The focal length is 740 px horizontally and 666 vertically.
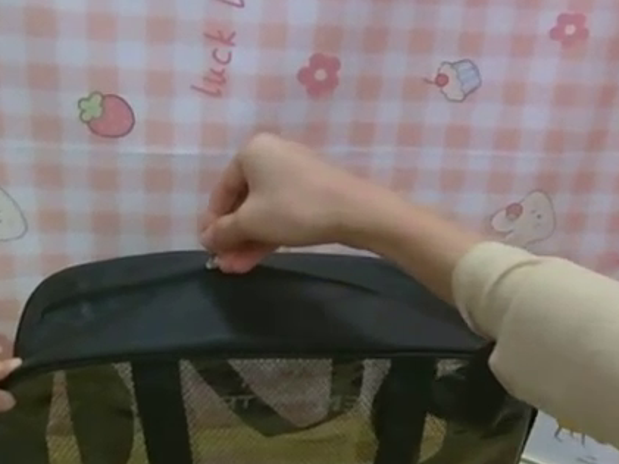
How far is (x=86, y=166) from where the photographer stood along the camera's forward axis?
0.635 m

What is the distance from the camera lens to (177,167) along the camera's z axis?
2.135 feet

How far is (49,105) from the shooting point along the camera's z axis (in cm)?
61.2

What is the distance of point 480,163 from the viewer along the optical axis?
718 mm

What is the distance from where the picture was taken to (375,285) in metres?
0.463

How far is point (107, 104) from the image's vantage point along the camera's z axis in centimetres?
61.6

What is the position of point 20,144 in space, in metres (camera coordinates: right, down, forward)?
(-0.246, -0.082, 0.622)

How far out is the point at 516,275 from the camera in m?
0.305

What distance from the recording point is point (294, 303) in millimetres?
456

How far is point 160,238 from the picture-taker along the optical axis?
67.1 centimetres

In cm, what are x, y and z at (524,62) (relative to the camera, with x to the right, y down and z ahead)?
(19.5, -17.1, 68.6)
